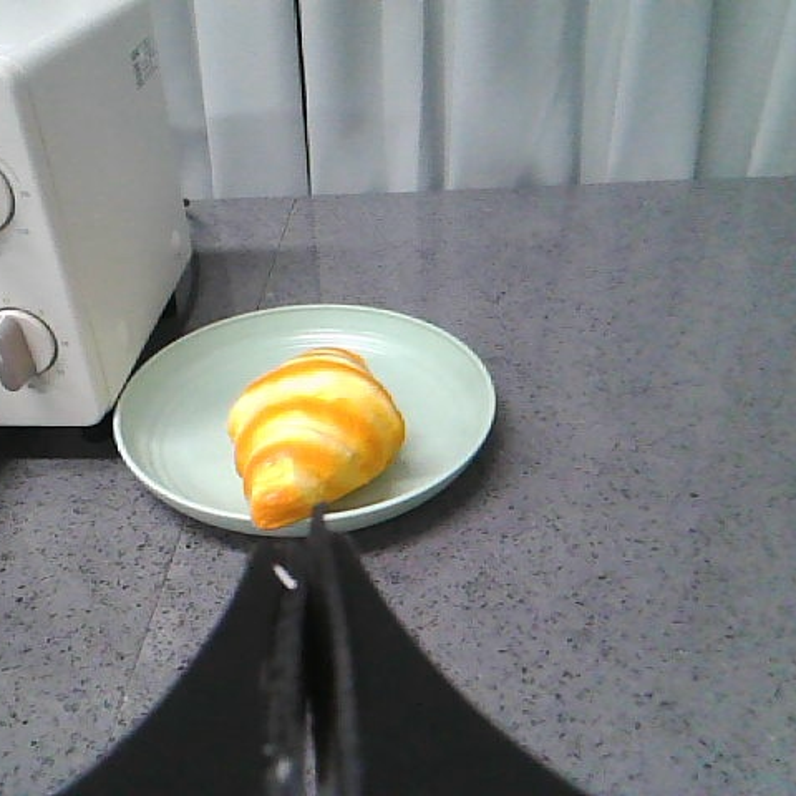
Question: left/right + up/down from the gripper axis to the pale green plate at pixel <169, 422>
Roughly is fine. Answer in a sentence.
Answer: The in-plane displacement from the gripper axis to the pale green plate at pixel <169, 422> amounts to 3 in left and 4 in down.

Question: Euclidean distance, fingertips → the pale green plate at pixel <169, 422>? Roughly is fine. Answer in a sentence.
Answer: The pale green plate at pixel <169, 422> is located 13 in from the end effector's fingertips.

